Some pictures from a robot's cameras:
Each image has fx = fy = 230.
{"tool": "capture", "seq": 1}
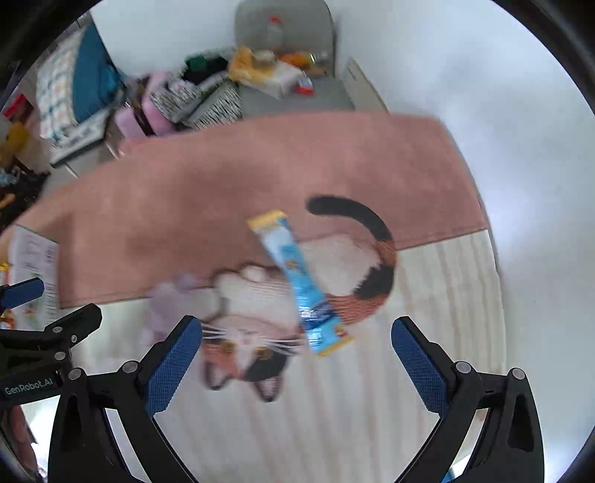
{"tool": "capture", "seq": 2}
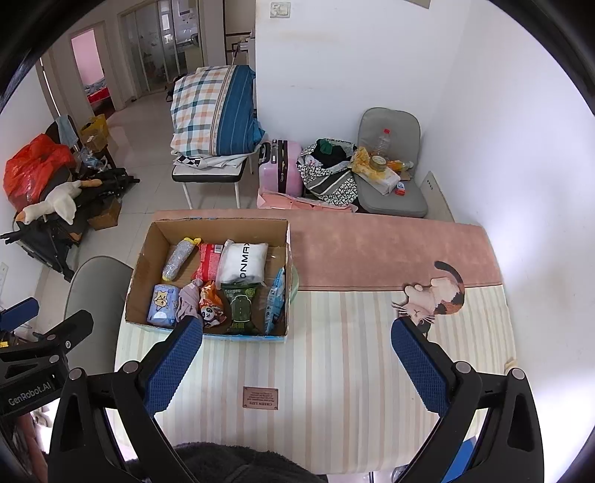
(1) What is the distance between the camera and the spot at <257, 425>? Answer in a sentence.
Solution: The scene depth at the spot at <257, 425> is 37.3 centimeters.
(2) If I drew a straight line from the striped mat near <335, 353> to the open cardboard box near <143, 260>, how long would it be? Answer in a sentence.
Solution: Between the striped mat near <335, 353> and the open cardboard box near <143, 260>, the distance is 47.9 centimeters.
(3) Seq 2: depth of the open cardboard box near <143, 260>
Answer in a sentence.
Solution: The camera's distance to the open cardboard box near <143, 260> comes out to 44.2 centimeters.
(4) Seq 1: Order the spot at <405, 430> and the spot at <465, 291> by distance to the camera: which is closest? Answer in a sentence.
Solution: Comparing the spot at <405, 430> and the spot at <465, 291>, the smaller distance from the camera belongs to the spot at <405, 430>.
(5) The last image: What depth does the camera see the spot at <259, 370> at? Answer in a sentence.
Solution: In camera coordinates, the spot at <259, 370> has a depth of 43.7 centimeters.
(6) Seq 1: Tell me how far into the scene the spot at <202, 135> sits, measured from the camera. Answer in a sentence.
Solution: The spot at <202, 135> sits 29.9 centimeters from the camera.
